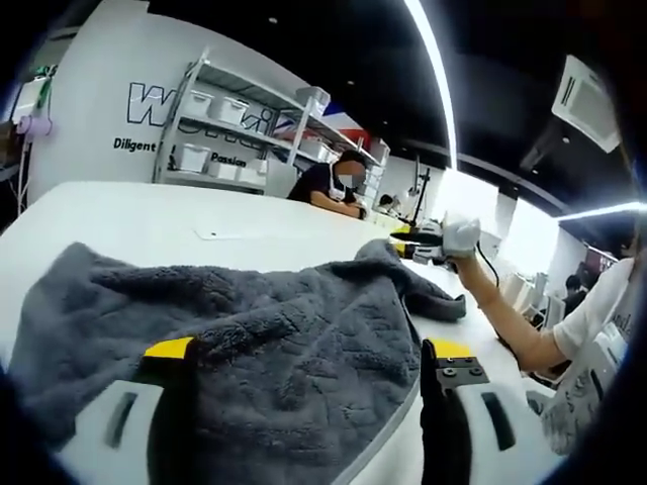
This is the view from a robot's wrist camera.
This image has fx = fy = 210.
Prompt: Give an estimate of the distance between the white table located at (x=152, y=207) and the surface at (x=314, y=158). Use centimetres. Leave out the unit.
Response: 292.3

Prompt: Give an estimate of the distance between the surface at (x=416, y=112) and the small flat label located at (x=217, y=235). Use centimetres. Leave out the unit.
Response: 429.2

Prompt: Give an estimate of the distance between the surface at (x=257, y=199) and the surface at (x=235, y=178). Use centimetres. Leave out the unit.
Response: 148.0

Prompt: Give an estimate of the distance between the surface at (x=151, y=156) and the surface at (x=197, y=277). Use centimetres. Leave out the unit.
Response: 250.6

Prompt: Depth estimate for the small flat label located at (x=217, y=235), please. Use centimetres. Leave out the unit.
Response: 37.3

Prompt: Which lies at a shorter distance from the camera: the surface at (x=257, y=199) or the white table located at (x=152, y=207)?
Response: white table located at (x=152, y=207)

